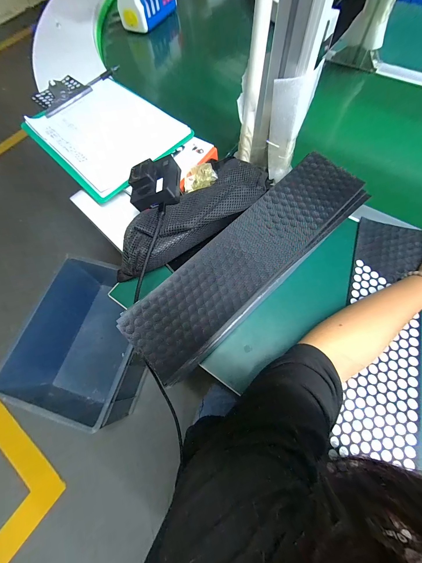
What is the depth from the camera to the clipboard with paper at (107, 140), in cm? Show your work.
Opposite edges: (22, 124), (192, 136)
Physical size across the view ≈ 35.9 cm
Apparent size = √((192 − 22)² + (136 − 124)²) = 170 px
Focal length ≈ 230 px
Depth = focal length × physical size / apparent size = 230 × 35.9 / 170 = 48.6 cm
